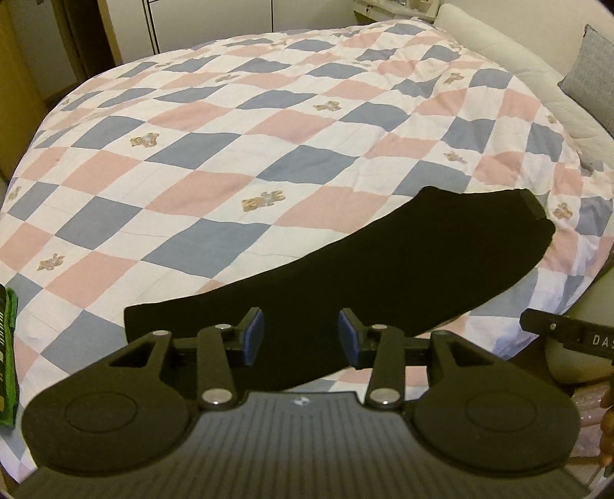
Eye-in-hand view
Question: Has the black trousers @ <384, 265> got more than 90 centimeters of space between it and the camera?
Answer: No.

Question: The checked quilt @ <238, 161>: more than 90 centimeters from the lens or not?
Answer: No.

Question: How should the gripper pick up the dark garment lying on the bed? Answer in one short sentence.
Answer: Pinch a fold of the fabric and lift it gently so it doesn't drag the bedding along.

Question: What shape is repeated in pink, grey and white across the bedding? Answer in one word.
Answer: Diamonds

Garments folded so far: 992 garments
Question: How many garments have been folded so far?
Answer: 992 garments

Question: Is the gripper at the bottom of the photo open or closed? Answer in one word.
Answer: Open

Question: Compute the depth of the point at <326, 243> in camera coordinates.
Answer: 46.0 centimeters.

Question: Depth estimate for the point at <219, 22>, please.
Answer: 143.8 centimeters.

